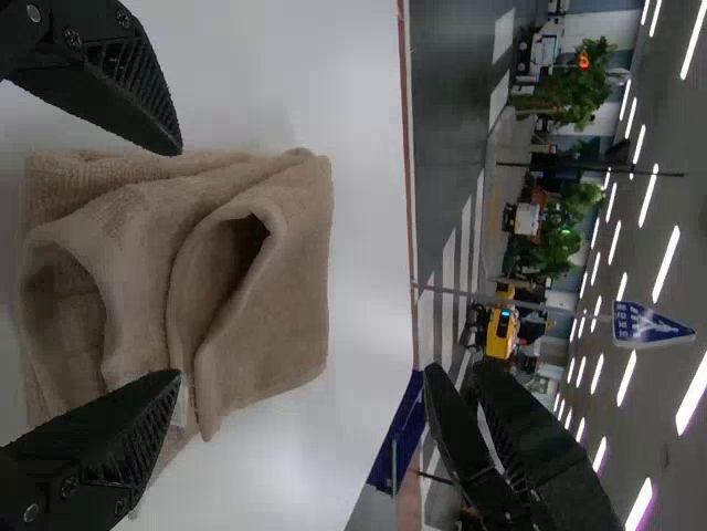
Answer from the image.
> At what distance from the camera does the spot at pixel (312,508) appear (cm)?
50.1 centimeters
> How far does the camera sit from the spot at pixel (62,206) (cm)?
19.0 centimeters
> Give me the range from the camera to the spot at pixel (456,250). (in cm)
561.2 centimeters
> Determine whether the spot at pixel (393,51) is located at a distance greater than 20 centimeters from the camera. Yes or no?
Yes
